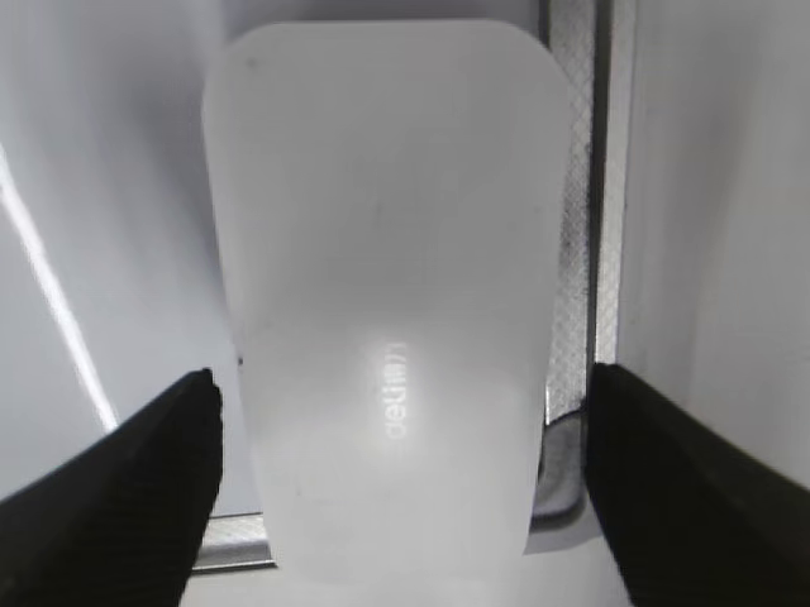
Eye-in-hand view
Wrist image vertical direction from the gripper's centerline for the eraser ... up
